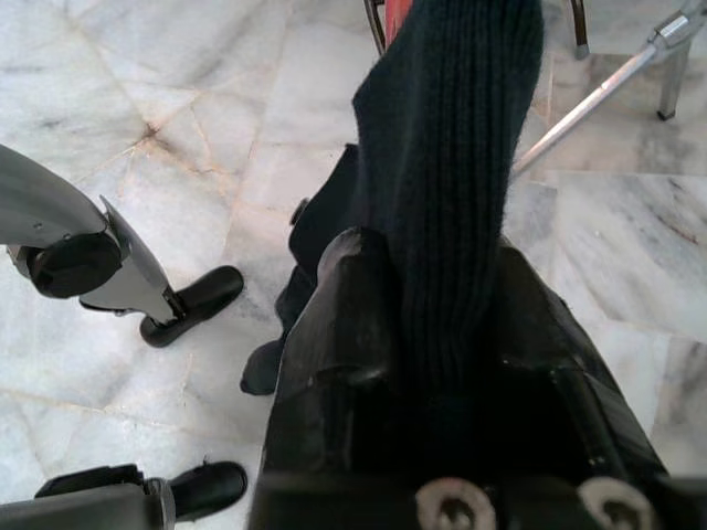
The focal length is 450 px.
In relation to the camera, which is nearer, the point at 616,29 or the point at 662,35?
the point at 662,35

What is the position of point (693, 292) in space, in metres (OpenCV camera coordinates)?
(0.627, 0.062, 0.816)

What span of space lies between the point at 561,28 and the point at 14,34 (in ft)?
4.073

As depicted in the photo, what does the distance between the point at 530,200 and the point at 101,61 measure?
97.4 centimetres

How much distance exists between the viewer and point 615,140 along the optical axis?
915 mm

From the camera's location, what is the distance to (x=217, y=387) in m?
0.732

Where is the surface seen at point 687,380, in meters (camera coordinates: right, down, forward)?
(0.577, 0.211, 0.763)

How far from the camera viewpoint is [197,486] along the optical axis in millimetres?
647

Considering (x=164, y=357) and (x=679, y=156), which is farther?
(x=679, y=156)

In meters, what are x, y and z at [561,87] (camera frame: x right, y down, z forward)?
(0.446, -0.367, 0.948)

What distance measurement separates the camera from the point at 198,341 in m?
0.757

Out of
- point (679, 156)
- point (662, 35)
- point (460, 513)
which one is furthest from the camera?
point (679, 156)

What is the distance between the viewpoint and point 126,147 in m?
0.902

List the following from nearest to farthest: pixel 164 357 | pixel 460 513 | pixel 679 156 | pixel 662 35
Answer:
1. pixel 460 513
2. pixel 662 35
3. pixel 164 357
4. pixel 679 156

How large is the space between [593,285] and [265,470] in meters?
0.877

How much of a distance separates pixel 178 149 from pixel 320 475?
946mm

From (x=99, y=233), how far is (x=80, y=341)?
0.451 meters

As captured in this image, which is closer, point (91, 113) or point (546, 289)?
point (546, 289)

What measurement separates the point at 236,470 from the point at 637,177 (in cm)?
92.5

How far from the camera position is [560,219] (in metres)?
0.856

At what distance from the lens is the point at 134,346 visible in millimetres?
752

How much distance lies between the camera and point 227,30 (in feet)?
3.310

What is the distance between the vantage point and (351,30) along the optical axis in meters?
1.001
